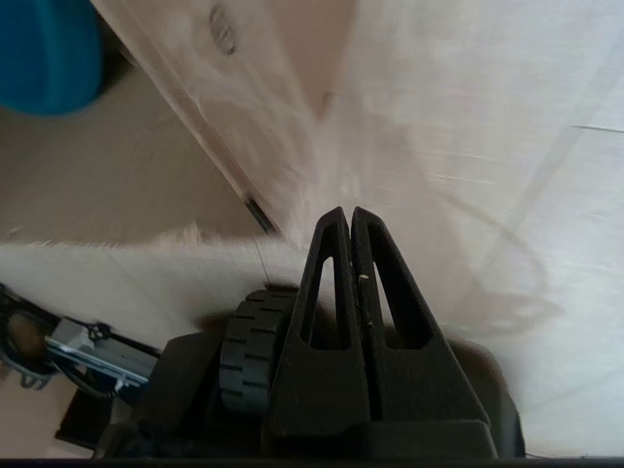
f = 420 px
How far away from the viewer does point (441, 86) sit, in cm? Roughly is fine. 21 cm.
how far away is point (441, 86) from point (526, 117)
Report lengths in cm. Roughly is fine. 5 cm.
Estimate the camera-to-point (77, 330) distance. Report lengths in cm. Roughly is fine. 81 cm.
